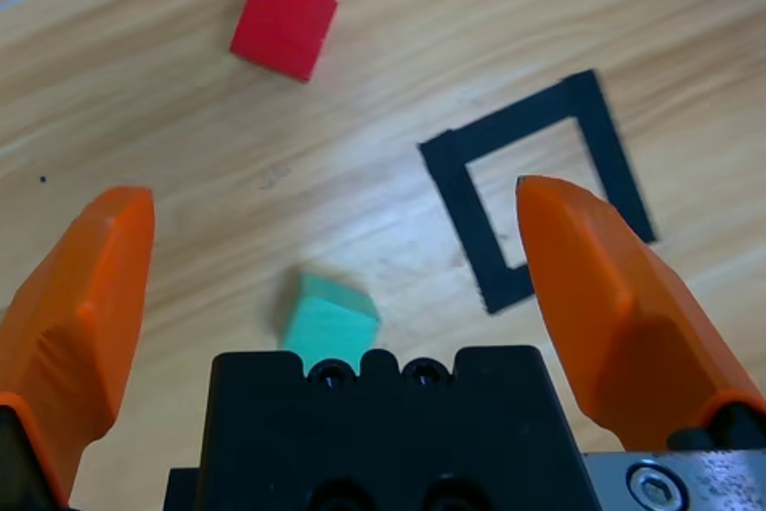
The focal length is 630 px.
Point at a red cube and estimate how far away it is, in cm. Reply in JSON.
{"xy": [281, 24], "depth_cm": 28.8}
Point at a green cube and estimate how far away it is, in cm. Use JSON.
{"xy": [328, 318], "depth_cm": 30.2}
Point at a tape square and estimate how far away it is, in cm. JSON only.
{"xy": [517, 119], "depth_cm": 33.5}
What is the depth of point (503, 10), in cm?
32.8
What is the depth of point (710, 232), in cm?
34.3
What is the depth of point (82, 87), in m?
0.329
